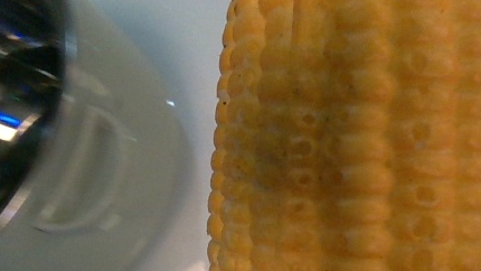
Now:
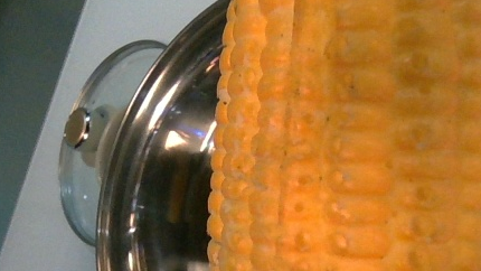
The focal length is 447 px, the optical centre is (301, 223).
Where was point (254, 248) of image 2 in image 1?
moved
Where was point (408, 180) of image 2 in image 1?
moved
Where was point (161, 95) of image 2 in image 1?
out of view
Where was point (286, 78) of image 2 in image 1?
moved
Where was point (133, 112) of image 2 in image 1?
out of view
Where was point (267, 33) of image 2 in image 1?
moved
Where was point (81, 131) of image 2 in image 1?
out of view
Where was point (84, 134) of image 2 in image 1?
out of view
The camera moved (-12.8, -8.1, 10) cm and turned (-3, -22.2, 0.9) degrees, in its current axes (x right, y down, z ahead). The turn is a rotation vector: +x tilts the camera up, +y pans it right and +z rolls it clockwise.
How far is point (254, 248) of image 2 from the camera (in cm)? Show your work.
Match in image 1: it moved, so can't triangulate
Estimated depth ≈ 6.7 cm
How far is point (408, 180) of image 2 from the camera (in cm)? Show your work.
Match in image 1: it moved, so can't triangulate
Estimated depth ≈ 6.0 cm
